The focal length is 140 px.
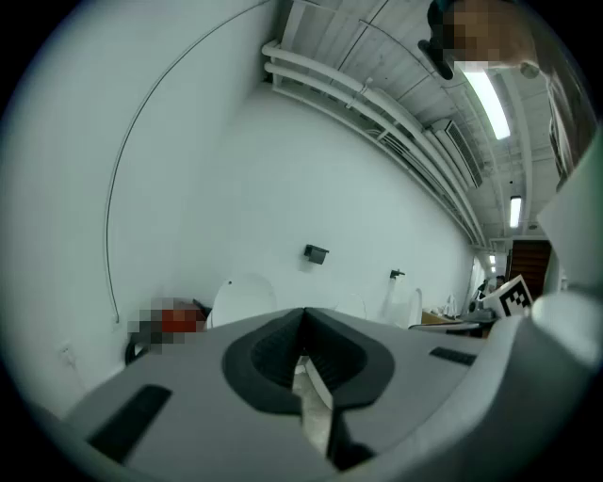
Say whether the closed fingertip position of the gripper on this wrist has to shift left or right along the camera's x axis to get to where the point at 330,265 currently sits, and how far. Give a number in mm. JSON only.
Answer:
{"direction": "right", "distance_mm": 266}

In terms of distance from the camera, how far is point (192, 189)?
0.94 m

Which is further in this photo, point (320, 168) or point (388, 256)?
point (388, 256)

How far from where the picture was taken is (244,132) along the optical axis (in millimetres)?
1073

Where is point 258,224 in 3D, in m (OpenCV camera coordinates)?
(-0.334, -0.123, 1.110)

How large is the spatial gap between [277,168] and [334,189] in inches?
22.39

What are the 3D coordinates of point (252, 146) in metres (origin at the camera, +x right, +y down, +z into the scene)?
(-0.420, -0.832, 1.097)

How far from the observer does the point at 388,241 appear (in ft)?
4.86

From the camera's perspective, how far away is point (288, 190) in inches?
46.43

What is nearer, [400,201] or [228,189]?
[228,189]

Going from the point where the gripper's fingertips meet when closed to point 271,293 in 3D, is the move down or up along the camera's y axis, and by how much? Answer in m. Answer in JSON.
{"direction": "down", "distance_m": 0.269}

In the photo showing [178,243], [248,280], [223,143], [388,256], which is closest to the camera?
[248,280]

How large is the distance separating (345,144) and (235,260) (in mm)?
1602

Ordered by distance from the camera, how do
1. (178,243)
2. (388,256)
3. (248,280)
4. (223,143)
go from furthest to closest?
(388,256), (223,143), (178,243), (248,280)

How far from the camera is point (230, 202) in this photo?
105.1 centimetres

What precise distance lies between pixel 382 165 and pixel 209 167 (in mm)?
1877

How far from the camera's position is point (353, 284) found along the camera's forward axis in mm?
1342

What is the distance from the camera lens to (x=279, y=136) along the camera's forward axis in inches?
45.71

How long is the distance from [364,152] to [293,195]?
1.04 meters

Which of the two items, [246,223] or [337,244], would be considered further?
[337,244]

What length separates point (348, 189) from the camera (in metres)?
1.34

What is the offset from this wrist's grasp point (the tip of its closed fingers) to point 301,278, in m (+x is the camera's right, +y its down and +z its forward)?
(-0.002, 0.278, 1.087)

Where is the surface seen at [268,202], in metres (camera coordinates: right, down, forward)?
(-0.257, -0.304, 1.133)

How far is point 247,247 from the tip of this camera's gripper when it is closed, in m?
1.06

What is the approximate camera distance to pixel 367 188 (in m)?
1.41

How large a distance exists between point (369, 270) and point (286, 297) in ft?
2.95

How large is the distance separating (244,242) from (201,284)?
49.9cm
